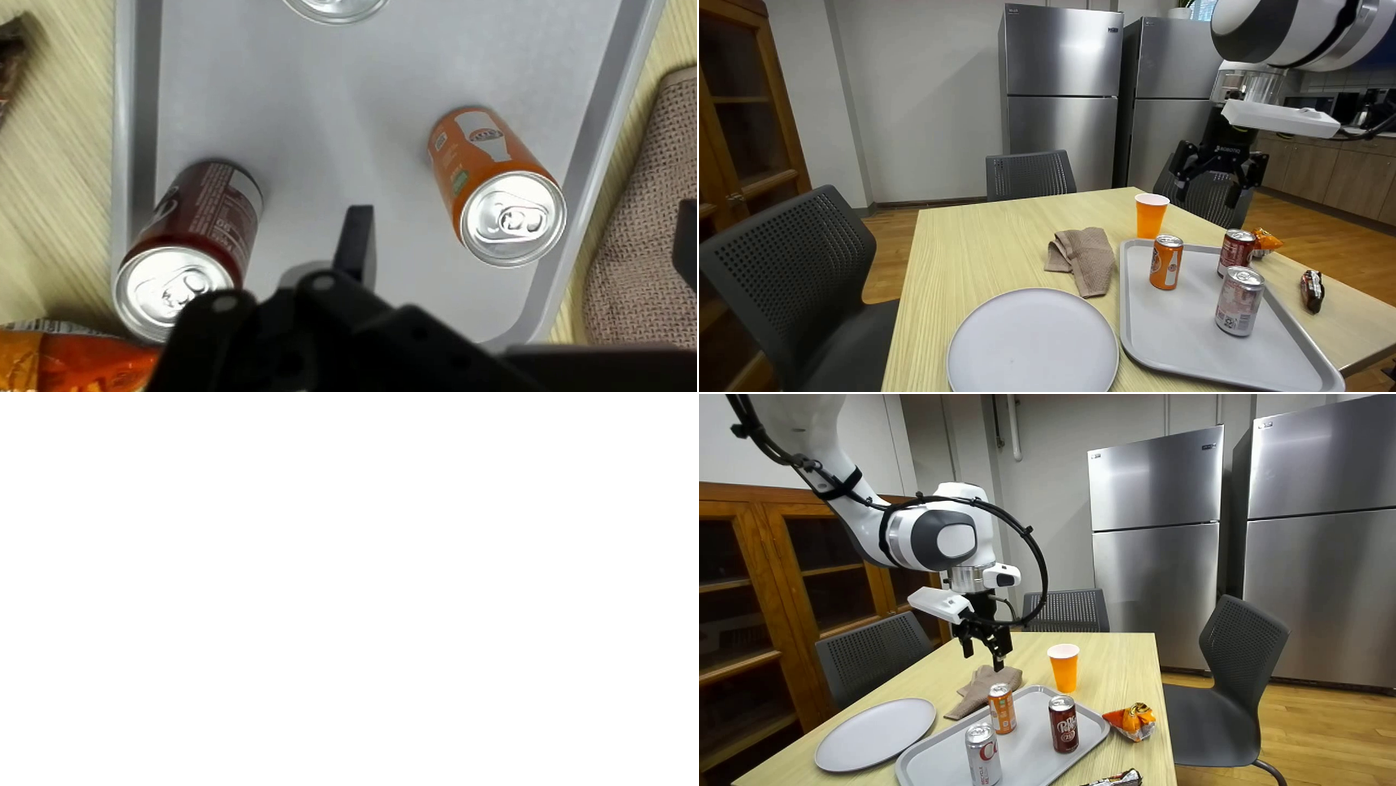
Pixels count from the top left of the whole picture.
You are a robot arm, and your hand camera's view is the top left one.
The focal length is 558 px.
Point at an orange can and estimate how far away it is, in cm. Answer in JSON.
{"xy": [477, 159], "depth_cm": 28.3}
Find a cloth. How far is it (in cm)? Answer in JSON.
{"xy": [649, 227], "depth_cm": 37.0}
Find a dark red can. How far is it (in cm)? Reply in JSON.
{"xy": [203, 218], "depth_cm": 27.8}
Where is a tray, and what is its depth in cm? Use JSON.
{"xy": [362, 98], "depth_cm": 34.7}
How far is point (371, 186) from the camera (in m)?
0.371
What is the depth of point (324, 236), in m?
0.380
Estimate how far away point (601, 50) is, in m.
0.357
